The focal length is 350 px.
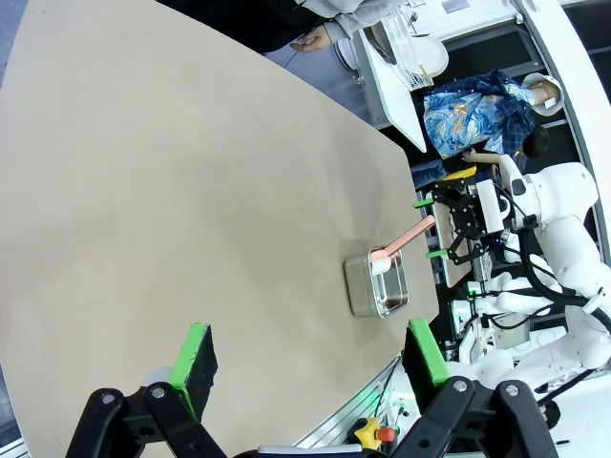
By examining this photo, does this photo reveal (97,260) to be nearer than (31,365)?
No

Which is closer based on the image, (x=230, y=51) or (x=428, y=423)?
(x=428, y=423)

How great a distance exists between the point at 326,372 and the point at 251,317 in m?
0.175

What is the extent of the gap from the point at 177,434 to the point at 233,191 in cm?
35.7

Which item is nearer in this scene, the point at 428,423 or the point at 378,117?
the point at 428,423

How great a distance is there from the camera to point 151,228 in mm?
310

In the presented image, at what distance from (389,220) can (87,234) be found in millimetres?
731

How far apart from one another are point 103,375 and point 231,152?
0.994 ft

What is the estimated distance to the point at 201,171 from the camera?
1.243 ft

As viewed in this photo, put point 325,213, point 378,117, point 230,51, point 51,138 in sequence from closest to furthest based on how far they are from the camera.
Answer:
point 51,138 → point 230,51 → point 325,213 → point 378,117

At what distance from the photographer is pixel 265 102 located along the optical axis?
517mm

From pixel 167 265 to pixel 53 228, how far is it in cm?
11.8

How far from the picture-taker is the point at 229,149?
1.397 feet

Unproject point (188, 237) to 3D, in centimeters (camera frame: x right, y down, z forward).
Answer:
(-11.9, 0.3, 34.5)

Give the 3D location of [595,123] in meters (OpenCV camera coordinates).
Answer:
(3.800, -1.446, 3.197)

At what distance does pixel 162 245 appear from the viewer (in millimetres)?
316

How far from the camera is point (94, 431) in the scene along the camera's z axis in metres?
0.078

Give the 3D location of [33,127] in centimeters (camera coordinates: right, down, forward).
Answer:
(-22.8, -9.0, 21.9)

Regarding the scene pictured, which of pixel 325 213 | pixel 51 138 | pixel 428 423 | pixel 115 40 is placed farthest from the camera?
pixel 325 213

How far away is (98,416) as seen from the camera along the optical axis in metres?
0.084

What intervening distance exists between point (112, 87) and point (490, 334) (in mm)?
2894

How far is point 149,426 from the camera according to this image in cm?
9.3

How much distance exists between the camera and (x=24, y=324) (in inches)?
7.46
